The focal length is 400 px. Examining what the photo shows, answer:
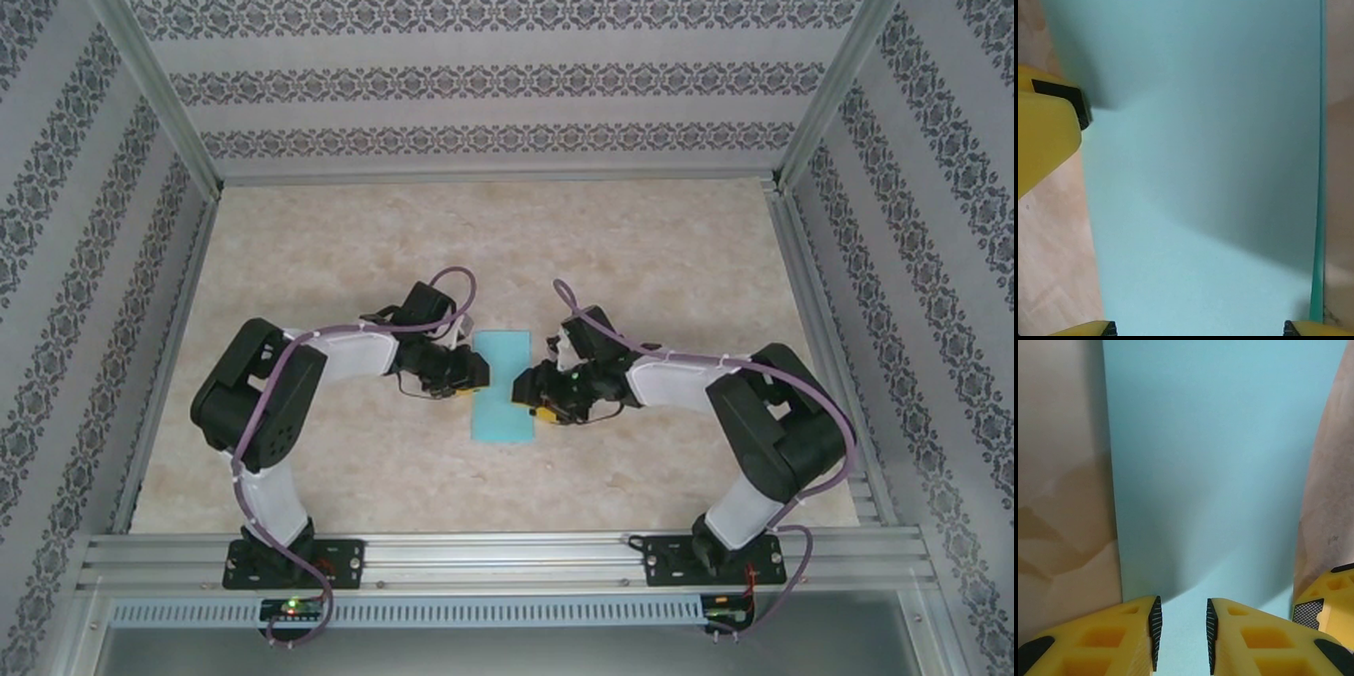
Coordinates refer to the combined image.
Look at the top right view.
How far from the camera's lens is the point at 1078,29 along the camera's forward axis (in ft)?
0.414

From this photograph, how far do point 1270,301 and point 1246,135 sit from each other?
4.4cm

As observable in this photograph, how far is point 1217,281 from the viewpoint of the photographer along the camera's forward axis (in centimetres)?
11.6

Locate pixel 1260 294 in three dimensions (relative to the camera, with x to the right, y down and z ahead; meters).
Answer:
(0.020, 0.034, 0.103)

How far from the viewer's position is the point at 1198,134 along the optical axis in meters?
0.102

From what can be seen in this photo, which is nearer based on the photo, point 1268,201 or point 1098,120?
point 1268,201

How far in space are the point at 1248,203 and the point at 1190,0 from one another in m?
0.048

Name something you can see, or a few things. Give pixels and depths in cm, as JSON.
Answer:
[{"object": "paper", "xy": [1199, 147], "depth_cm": 10.3}]

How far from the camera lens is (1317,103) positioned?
0.245 feet

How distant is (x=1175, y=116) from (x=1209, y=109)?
13 mm

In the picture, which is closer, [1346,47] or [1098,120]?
[1346,47]

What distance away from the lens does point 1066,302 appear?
235 mm

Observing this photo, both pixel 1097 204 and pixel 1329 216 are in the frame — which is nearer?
pixel 1329 216

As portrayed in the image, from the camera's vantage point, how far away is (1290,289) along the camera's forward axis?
95 millimetres

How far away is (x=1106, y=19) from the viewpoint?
114 mm

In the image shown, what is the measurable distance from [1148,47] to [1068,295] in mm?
169

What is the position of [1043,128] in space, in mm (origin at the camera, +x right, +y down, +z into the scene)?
(-38, -10, 109)

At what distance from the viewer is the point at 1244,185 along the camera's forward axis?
95 millimetres
